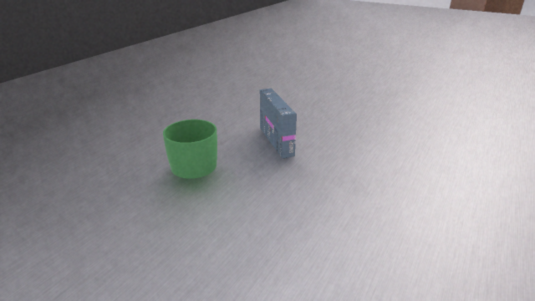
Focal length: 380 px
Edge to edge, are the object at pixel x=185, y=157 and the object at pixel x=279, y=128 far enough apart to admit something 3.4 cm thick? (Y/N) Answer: Y
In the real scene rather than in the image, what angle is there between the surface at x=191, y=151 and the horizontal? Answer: 88 degrees
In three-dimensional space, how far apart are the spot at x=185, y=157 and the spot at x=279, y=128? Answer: 11.5 cm
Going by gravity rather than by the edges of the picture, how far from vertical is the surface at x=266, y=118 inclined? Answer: 0 degrees
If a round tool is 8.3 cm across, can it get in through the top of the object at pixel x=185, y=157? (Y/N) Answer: N
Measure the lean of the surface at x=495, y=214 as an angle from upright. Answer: 90 degrees
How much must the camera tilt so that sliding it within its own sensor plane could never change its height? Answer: 60 degrees
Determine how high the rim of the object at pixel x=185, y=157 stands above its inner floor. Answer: 3.8 cm
